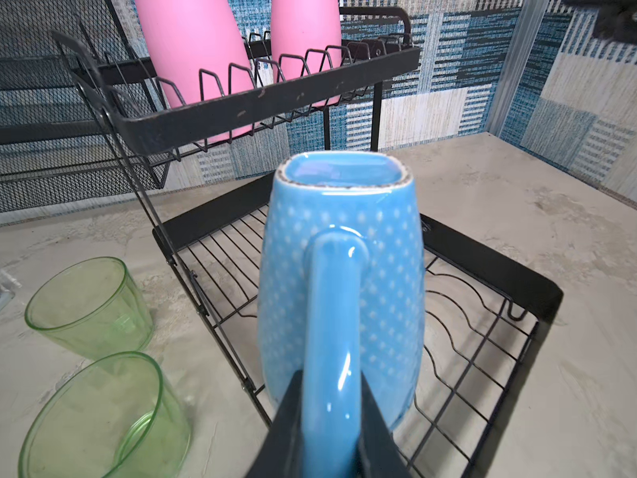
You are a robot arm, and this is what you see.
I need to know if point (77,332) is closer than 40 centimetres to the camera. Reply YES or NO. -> YES
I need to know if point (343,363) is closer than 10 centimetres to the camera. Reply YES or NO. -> YES
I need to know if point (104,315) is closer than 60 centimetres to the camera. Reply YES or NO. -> YES
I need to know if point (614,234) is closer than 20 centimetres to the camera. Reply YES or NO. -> NO
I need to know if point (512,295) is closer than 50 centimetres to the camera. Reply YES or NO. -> YES
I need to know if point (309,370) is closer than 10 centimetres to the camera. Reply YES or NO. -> YES
